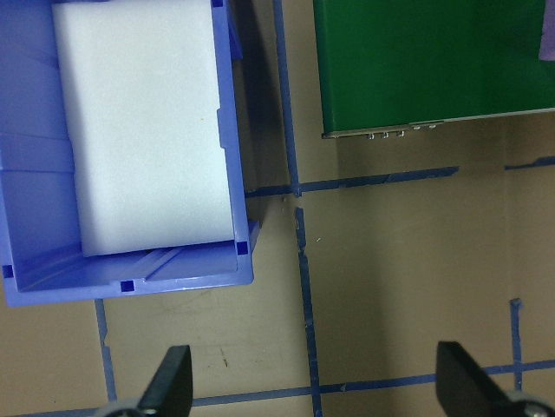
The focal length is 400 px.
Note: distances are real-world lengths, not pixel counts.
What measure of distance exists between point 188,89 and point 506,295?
0.426 m

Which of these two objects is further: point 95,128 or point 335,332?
point 335,332

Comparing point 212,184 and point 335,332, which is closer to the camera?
point 212,184

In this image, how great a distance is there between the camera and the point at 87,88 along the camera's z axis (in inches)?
16.47

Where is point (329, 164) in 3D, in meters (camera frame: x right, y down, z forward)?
(0.055, -0.050, 0.453)

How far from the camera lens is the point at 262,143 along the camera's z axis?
45.1 cm

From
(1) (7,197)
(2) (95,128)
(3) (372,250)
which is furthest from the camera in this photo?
(3) (372,250)

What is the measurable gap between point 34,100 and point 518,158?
19.86 inches

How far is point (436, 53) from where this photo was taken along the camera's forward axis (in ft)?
1.228

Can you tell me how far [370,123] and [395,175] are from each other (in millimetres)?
96

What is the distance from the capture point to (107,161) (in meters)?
0.424

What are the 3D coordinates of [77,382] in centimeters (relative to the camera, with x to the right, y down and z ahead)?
(-24.4, 20.8, 48.0)

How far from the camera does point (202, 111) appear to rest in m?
0.420

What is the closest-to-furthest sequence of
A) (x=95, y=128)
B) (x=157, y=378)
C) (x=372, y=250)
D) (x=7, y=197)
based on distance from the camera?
(x=157, y=378)
(x=7, y=197)
(x=95, y=128)
(x=372, y=250)

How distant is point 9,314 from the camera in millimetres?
473

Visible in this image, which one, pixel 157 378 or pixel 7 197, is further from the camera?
pixel 7 197

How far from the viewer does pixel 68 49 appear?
0.414 meters

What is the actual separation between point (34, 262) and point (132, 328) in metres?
0.160

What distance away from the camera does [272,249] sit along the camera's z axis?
46.3 cm

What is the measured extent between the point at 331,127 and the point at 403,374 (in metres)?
0.306

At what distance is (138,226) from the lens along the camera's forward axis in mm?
429

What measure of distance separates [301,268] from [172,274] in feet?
0.560

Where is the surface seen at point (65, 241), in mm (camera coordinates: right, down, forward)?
(-215, 32, 400)
